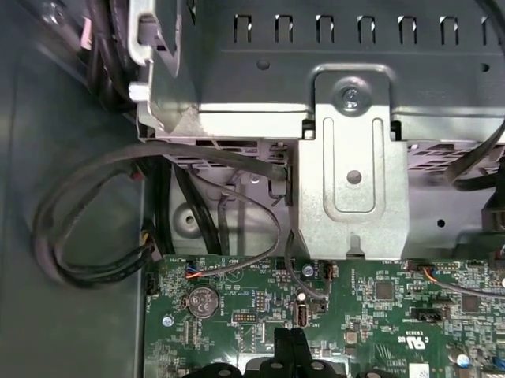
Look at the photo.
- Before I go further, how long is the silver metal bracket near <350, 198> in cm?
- about 8.1cm
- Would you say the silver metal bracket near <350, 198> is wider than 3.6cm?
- yes
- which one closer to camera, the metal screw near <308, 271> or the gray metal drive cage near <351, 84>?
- the gray metal drive cage
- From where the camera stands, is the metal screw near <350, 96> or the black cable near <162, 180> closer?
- the metal screw
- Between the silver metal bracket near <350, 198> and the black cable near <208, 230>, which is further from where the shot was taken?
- the black cable
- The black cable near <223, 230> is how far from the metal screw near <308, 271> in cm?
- about 6.5cm
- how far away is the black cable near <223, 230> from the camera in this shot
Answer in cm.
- about 22.4cm
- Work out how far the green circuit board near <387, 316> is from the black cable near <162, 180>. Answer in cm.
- about 18.2cm
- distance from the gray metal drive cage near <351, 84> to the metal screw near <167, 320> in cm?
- about 18.4cm
